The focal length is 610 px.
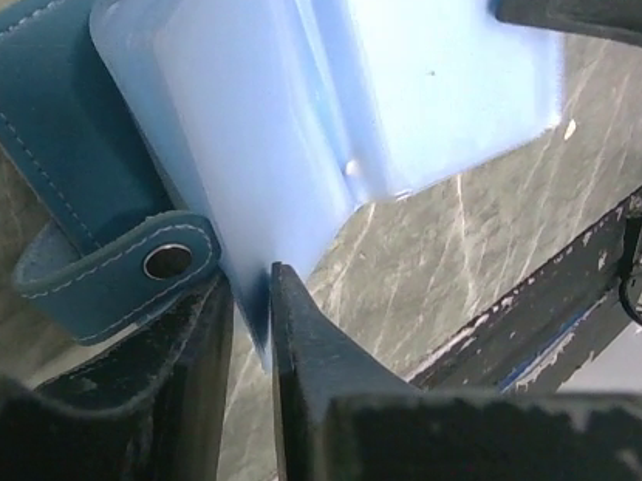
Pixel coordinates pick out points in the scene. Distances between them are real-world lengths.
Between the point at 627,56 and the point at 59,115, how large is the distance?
0.957 ft

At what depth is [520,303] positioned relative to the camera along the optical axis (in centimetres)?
32.2

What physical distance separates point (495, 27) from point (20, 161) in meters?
0.122

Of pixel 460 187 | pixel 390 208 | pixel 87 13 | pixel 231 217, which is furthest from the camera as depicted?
pixel 460 187

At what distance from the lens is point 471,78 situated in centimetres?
16.7

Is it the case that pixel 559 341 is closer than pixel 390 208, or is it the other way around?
pixel 390 208

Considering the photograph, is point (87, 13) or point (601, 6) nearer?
point (87, 13)

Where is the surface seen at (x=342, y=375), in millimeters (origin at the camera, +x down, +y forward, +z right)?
(17, 80, 3)

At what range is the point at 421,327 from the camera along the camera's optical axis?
258 millimetres

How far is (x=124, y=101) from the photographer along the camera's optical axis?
4.64 inches

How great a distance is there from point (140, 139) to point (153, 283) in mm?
32

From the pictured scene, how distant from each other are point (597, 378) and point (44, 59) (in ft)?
1.532

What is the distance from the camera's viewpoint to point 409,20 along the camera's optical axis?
15.2cm

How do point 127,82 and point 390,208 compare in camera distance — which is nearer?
point 127,82

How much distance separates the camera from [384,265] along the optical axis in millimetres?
222

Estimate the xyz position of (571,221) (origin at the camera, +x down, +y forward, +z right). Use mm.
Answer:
(-10, 334, 134)

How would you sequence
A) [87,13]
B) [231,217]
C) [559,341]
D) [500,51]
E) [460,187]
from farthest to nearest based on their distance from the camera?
[559,341]
[460,187]
[500,51]
[231,217]
[87,13]

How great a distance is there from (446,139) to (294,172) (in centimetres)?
4.8

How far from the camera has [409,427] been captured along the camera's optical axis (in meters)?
0.033

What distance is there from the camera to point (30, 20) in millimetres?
103

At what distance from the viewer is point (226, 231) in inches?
5.19

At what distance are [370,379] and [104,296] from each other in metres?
0.058

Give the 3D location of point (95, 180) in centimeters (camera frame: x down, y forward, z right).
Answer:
(-1.2, 12.0, -4.6)
